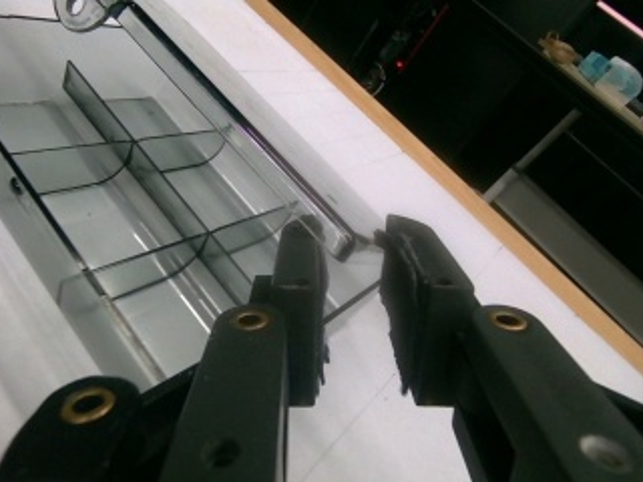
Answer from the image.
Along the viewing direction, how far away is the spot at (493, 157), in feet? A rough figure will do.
5
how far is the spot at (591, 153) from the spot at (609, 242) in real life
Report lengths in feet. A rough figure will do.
1
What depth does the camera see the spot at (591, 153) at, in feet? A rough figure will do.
5
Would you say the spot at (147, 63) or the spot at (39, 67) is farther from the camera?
spot at (147, 63)
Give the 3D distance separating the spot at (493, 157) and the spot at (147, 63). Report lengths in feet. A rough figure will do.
5
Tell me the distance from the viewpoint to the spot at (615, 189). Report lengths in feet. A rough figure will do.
4
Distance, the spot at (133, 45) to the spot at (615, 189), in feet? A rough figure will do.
5
